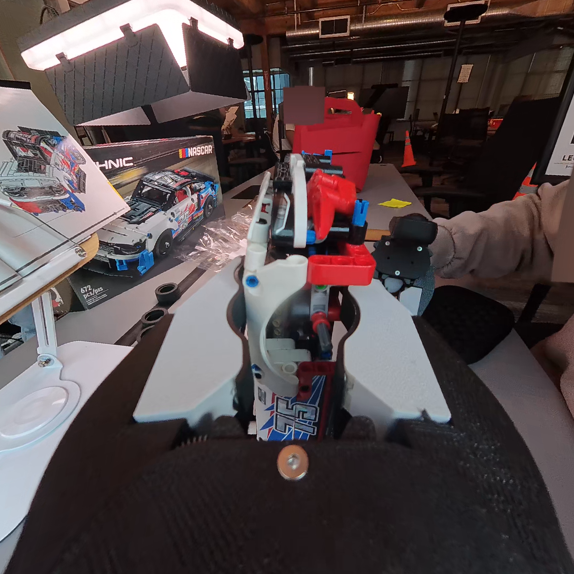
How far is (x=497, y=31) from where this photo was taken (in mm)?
4766

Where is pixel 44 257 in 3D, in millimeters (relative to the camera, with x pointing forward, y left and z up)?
(282, 252, 32)

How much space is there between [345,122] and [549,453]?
982mm

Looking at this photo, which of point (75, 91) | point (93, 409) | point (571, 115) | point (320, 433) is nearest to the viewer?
point (93, 409)

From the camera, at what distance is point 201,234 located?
2.198ft

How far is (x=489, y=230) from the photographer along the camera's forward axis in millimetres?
393

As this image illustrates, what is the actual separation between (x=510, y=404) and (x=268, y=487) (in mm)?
377

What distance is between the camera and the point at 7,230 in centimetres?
26.6

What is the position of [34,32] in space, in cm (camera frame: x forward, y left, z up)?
(35.9, 34.0, 34.5)

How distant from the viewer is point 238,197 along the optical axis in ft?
3.400

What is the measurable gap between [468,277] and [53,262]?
660 mm

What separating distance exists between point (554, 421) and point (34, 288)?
552mm

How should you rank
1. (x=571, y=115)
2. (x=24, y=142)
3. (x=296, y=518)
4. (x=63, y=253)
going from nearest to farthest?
(x=296, y=518)
(x=63, y=253)
(x=24, y=142)
(x=571, y=115)

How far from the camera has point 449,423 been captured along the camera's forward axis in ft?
0.197

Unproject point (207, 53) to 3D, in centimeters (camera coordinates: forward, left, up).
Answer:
(37.2, 11.2, 33.5)

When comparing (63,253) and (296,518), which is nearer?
(296,518)

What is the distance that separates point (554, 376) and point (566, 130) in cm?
60.4

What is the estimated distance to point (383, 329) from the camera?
86 millimetres

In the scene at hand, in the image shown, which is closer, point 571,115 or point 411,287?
point 411,287

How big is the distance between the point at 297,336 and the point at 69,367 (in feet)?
1.361

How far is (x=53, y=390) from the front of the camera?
0.338 metres

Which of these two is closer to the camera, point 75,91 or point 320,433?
point 320,433

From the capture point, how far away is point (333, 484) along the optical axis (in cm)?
4.8
